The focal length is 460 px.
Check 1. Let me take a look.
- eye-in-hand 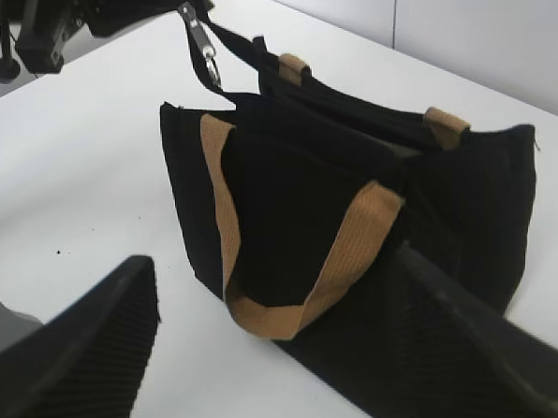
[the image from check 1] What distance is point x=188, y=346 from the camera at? 41.0 cm
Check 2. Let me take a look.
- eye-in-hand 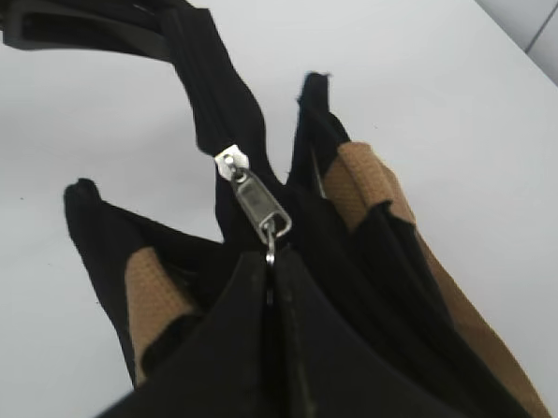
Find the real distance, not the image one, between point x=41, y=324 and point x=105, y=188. 11.0 cm
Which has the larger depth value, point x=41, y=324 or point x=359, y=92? point x=359, y=92
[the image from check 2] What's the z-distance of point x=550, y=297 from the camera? 32.8 cm
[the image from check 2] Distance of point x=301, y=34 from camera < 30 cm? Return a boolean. false
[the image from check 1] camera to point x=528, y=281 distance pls 39.8 cm
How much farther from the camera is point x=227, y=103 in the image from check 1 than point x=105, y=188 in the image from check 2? 25.3 cm
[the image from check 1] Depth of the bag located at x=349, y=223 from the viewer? 25.7 cm
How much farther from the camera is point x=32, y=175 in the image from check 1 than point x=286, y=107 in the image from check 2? 19.5 cm
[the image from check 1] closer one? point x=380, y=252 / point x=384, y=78 point x=380, y=252
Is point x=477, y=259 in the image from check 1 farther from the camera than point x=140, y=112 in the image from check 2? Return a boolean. false
